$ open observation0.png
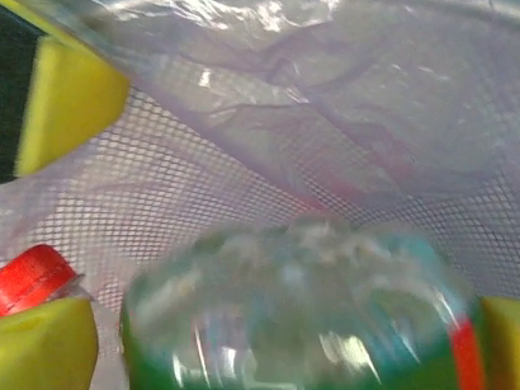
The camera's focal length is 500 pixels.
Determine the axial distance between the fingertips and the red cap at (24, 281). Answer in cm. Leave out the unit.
5.2
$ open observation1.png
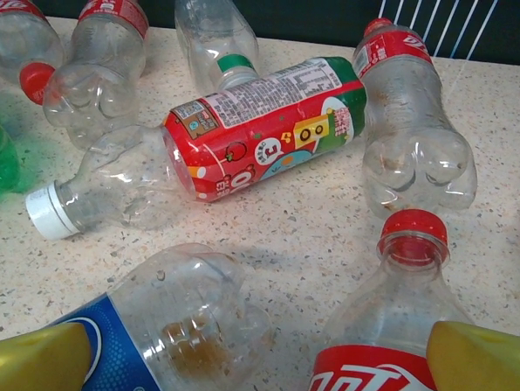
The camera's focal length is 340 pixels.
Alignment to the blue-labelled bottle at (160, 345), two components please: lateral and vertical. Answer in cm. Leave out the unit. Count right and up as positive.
(-3.1, -1.4)
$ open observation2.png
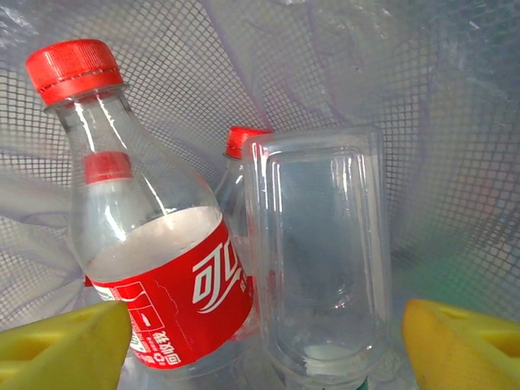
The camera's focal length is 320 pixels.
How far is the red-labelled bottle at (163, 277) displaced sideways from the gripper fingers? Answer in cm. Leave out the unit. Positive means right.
-3.8
